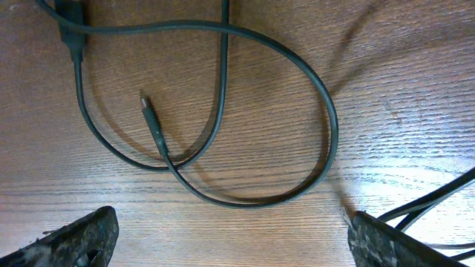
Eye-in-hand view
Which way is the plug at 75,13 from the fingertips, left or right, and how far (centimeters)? Close to 10.1 centimeters to the left.
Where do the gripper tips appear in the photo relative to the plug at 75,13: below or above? The gripper tips appear below the plug at 75,13 in the photo.
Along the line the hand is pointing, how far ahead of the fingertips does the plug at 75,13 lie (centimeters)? Close to 9.5 centimeters.
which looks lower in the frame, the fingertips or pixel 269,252 Pixel 269,252 is lower in the frame.
